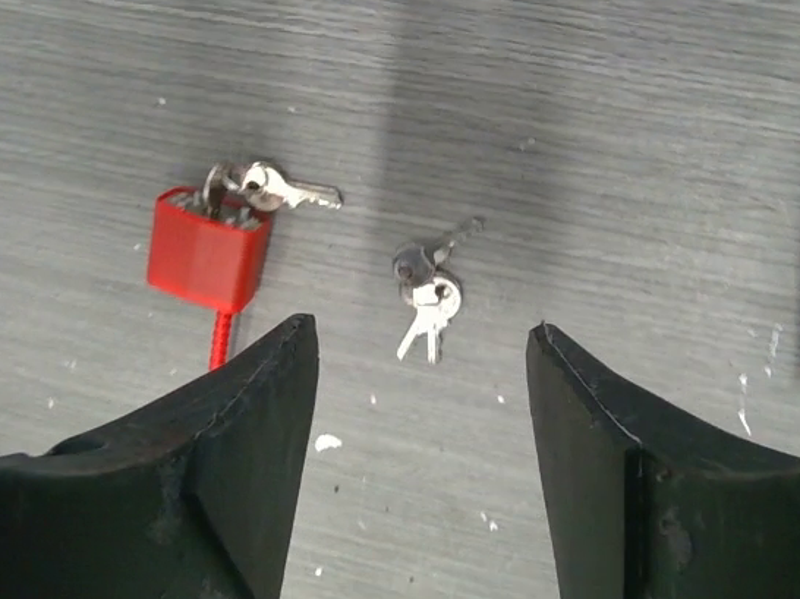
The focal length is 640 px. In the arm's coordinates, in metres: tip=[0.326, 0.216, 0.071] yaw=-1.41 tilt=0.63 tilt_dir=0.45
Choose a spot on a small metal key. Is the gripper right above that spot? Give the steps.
Small metal key: pixel (437, 299)
Spot straight below the gripper: (461, 264)
Error right in the picture ≈ -0.007 m
Error up in the picture ≈ -0.012 m
Picture right, in the arm's axes = (cos(yaw), sin(yaw)) = (cos(-1.41), sin(-1.41)) = (0.160, -0.987)
Picture up, in the arm's axes = (-sin(yaw), cos(yaw)) = (0.987, 0.160)
Move = error right × picture right + error up × picture up = -0.007 × (0.160, -0.987) + (-0.012) × (0.987, 0.160) = (-0.013, 0.005) m
New position = tip + move = (0.326, 0.216) + (-0.013, 0.005) = (0.313, 0.221) m
Length of the move = √((-0.013)² + 0.005²) = 0.014 m
Lined up (within 0.02 m)? 0.014 < 0.02, so yes
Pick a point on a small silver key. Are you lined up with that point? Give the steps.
Small silver key: pixel (268, 191)
Spot straight below the gripper: (461, 264)
Error right in the picture ≈ -0.062 m
Error up in the picture ≈ 0.022 m
Picture right, in the arm's axes = (cos(yaw), sin(yaw)) = (cos(-1.41), sin(-1.41)) = (0.160, -0.987)
Picture up, in the arm's axes = (-sin(yaw), cos(yaw)) = (0.987, 0.160)
Move = error right × picture right + error up × picture up = -0.062 × (0.160, -0.987) + 0.022 × (0.987, 0.160) = (0.012, 0.065) m
New position = tip + move = (0.326, 0.216) + (0.012, 0.065) = (0.338, 0.281) m
Length of the move = √(0.012² + 0.065²) = 0.066 m
Lined up (within 0.02 m)? 0.066 ≥ 0.02, so no
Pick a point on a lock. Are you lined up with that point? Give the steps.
Lock: pixel (208, 233)
Spot straight below the gripper: (461, 264)
Error right in the picture ≈ -0.074 m
Error up in the picture ≈ 0.011 m
Picture right, in the arm's axes = (cos(yaw), sin(yaw)) = (cos(-1.41), sin(-1.41)) = (0.160, -0.987)
Picture up, in the arm's axes = (-sin(yaw), cos(yaw)) = (0.987, 0.160)
Move = error right × picture right + error up × picture up = -0.074 × (0.160, -0.987) + 0.011 × (0.987, 0.160) = (-0.001, 0.075) m
New position = tip + move = (0.326, 0.216) + (-0.001, 0.075) = (0.325, 0.291) m
Length of the move = √((-0.001)² + 0.075²) = 0.075 m
Lined up (within 0.02 m)? 0.075 ≥ 0.02, so no
